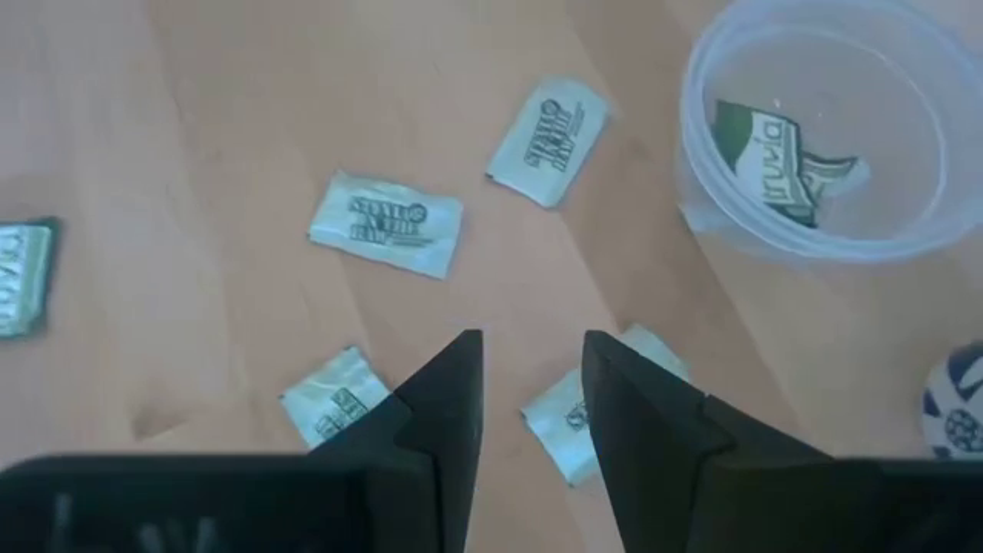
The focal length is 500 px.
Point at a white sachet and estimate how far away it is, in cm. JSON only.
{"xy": [390, 223], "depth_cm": 20.8}
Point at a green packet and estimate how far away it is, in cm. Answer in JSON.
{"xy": [28, 238], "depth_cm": 20.5}
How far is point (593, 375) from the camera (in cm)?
10.1
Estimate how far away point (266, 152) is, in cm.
21.9
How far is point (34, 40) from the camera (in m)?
0.236
